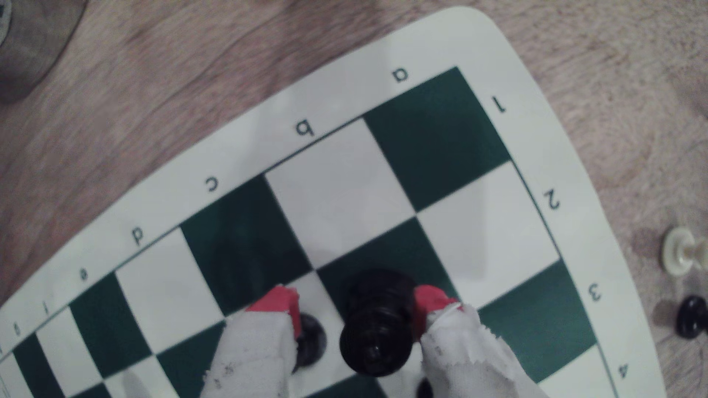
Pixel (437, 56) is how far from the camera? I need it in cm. 14.9 cm.
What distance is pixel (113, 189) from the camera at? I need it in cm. I'd say 15.4 cm.
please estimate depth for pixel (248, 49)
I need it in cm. About 15.4 cm.
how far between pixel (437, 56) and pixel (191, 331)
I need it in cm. Approximately 13.2 cm.
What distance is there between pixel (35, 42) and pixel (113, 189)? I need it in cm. Straight line: 9.2 cm.
